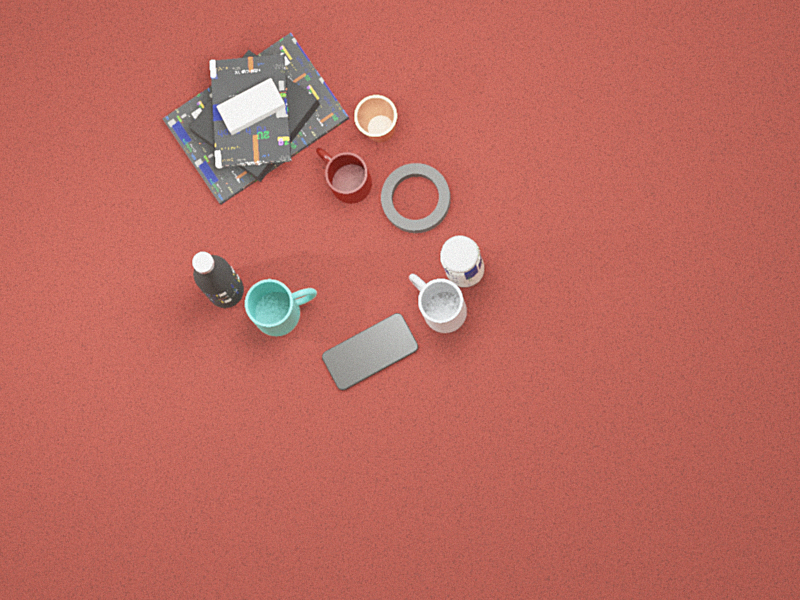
The estimated depth of the box located at (251, 106) from the camera is 4.63 m.
The depth of the book located at (260, 134) is 4.64 m.
Between the spot at (770, 14) and the box located at (251, 106), the distance is 0.84 m.
Straight-line distance, the book located at (260, 134) to the cup located at (376, 118): 0.19 m.
The real-world distance between the spot at (766, 83) and the spot at (788, 461) is approximately 0.61 m.
The estimated depth of the spot at (460, 110) from the camera is 4.69 m.
The distance from the camera to the mug located at (347, 176) is 4.68 m.
The camera sees the cup located at (376, 118) at a depth of 4.69 m.
